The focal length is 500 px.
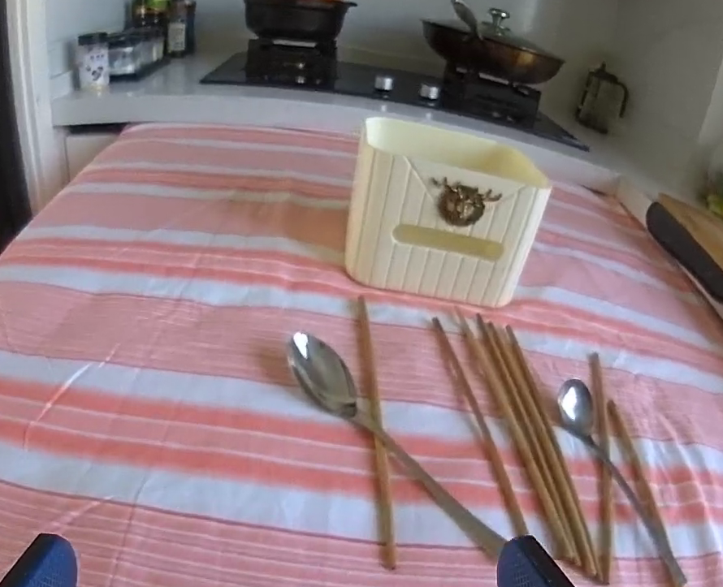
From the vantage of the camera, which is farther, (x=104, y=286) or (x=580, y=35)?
(x=580, y=35)

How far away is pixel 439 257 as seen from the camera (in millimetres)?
436

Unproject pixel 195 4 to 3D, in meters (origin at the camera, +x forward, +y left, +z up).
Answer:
(1.130, 0.394, 0.796)

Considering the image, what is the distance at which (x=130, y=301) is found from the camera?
0.378 meters

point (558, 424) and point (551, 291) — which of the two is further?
point (551, 291)

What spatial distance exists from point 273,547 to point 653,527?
267mm

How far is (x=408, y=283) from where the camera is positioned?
45.0 centimetres

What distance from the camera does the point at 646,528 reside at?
28.5cm

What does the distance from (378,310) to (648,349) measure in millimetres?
299

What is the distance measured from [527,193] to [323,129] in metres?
0.485

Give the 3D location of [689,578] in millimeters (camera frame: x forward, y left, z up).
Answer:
(254, -241, -177)

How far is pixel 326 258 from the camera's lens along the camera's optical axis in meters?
0.477

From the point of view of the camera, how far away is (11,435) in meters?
0.250

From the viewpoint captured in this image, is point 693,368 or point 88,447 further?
point 693,368

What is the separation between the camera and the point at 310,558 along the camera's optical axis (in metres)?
0.232

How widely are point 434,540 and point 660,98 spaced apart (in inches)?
48.42

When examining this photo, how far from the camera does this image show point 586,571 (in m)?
0.249

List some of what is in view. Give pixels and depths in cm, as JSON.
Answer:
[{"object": "striped table", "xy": [126, 476], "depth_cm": 24.8}, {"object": "cream holder", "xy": [444, 222], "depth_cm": 41.6}]
